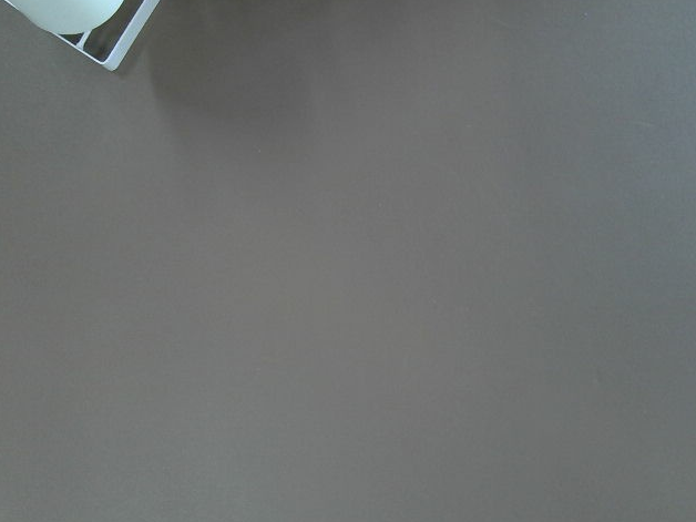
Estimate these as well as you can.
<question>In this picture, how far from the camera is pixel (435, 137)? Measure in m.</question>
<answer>0.379m</answer>
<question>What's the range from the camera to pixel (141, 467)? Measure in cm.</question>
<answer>38.9cm</answer>
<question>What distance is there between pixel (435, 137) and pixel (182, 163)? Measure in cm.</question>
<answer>18.9cm</answer>
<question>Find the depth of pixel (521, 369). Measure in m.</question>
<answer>0.375m</answer>
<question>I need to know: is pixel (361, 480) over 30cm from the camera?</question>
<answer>yes</answer>
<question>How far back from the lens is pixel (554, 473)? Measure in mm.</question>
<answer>374mm</answer>
